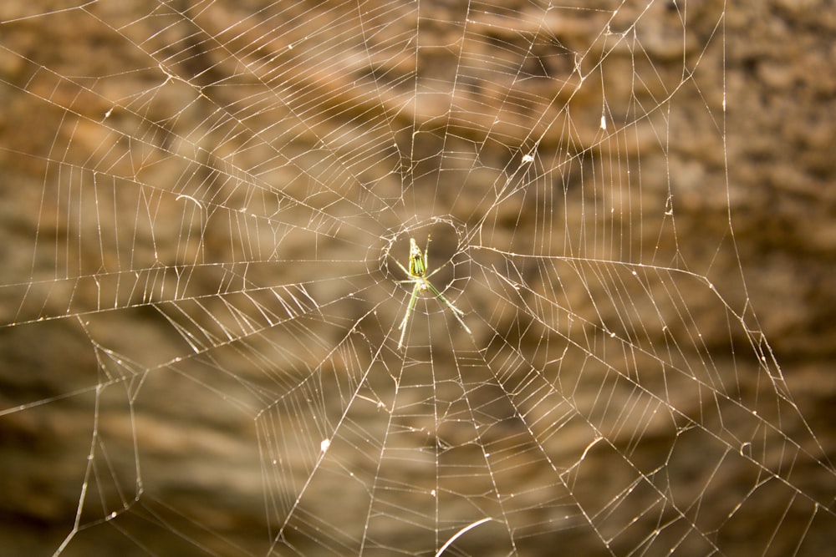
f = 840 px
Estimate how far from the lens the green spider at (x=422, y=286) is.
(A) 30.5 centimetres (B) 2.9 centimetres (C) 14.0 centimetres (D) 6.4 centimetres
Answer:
C
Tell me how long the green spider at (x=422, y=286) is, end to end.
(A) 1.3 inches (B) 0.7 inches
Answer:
B
